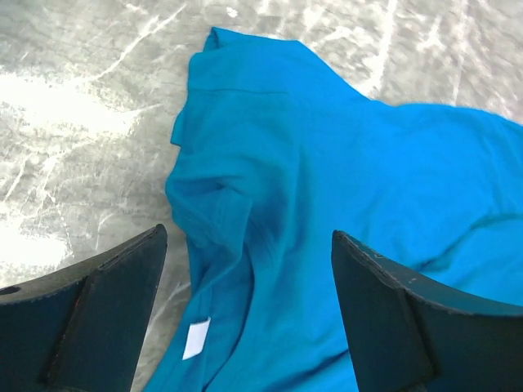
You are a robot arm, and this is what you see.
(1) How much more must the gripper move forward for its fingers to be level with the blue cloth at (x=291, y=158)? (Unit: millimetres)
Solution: 91 millimetres
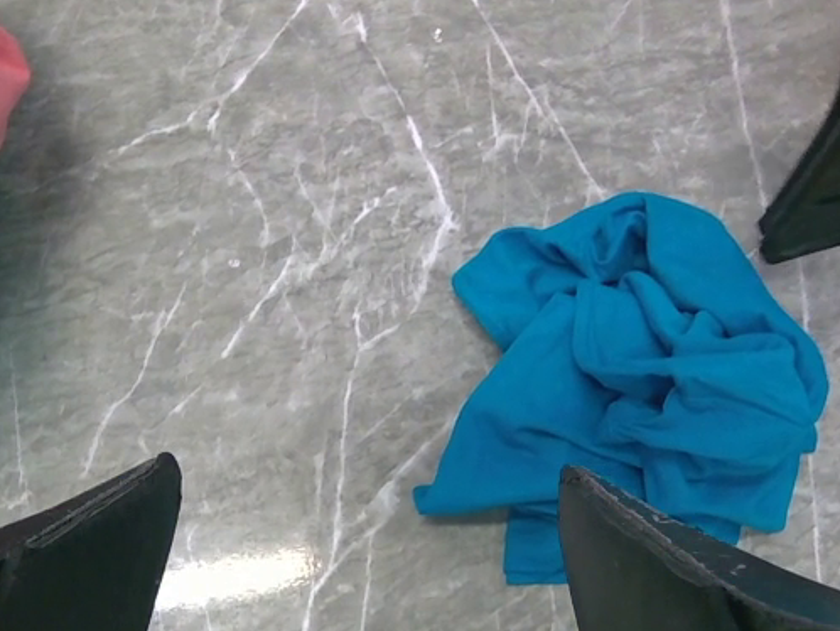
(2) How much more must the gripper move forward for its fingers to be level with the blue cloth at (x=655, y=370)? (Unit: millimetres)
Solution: 124 millimetres
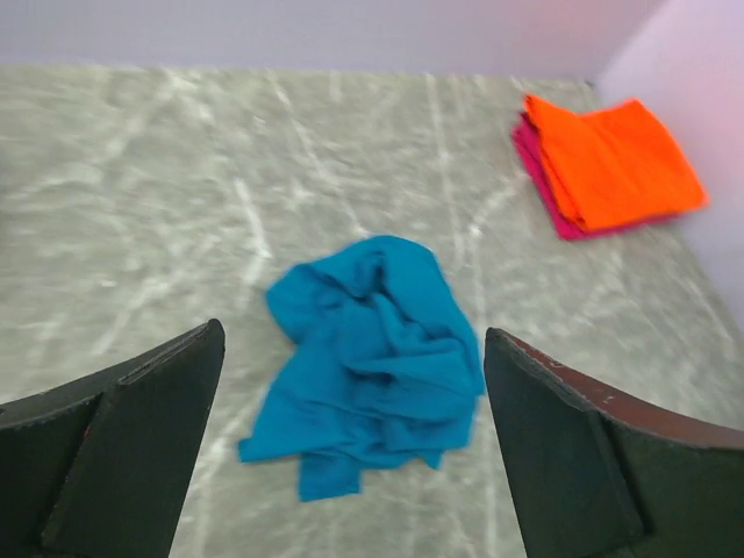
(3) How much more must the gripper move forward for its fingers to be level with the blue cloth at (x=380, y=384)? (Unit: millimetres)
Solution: 88 millimetres
